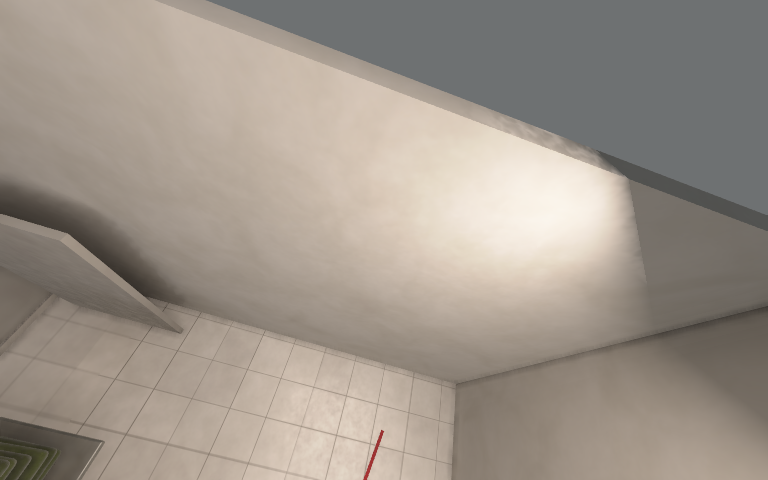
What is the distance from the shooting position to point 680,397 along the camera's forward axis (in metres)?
1.097

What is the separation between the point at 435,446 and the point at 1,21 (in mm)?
3292

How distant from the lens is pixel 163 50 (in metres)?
0.665

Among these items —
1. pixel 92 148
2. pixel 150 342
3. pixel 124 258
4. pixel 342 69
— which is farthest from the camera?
pixel 150 342

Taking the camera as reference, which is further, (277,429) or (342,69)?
(277,429)

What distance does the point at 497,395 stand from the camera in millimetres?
2153

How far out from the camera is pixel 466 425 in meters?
2.423

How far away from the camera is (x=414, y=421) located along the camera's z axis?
255.4 cm

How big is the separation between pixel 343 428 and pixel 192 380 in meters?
1.314

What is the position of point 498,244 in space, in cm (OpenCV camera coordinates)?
(40.1, 1.6, 98.0)

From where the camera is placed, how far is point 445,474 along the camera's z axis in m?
2.399

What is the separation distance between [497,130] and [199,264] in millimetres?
1762

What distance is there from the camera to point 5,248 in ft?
4.805

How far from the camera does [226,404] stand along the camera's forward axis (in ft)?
7.479

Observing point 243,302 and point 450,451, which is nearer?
point 243,302

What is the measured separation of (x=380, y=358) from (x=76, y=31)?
8.604 feet

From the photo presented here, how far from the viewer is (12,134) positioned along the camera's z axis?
1.042 m

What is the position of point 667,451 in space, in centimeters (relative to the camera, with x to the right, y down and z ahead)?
(109.7, 81.8, 108.4)

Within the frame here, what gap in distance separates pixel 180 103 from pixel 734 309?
1.936 m

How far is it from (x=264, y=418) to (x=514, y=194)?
2.568m

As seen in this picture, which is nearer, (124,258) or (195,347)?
(124,258)

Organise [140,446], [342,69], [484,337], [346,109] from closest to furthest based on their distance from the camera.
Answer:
[342,69], [346,109], [484,337], [140,446]

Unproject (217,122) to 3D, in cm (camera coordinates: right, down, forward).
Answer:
(-47.8, -33.7, 80.4)
